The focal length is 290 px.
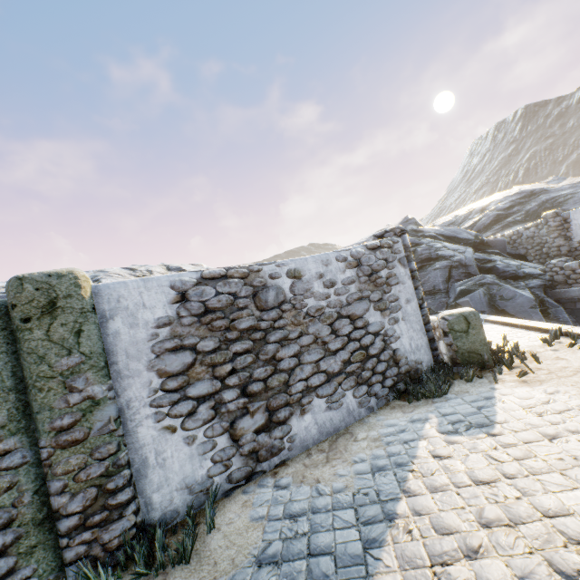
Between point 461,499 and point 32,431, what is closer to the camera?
point 461,499

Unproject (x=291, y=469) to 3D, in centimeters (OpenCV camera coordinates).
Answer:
(2, 246, 397)

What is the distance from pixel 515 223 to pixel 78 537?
86.0 feet

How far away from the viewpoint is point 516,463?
306 centimetres

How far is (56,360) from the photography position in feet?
10.1

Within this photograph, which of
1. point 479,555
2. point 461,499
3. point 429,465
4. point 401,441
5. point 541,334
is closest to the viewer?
point 479,555

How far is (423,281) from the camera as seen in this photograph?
1424 centimetres

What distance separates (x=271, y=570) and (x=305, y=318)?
9.86ft

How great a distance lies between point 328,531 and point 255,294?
2.91m

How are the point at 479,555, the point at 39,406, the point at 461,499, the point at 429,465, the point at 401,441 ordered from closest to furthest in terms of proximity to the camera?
1. the point at 479,555
2. the point at 461,499
3. the point at 39,406
4. the point at 429,465
5. the point at 401,441

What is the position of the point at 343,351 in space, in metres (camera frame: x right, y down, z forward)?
(0.93, 1.06, 5.01)

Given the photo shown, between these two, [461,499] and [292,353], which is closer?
[461,499]

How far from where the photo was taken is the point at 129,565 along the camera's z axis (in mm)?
2998

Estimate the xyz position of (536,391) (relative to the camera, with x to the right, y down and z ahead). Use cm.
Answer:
(375, 154, 441)

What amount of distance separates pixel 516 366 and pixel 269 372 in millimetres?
4723

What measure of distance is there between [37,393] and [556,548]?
4.70 m

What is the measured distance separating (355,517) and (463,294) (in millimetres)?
12054

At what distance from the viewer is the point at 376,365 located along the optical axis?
17.4ft

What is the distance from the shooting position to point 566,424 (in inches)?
137

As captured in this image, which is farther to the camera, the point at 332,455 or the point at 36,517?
the point at 332,455

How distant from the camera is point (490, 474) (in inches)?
118

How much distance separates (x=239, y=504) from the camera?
139 inches

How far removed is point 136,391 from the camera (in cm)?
349
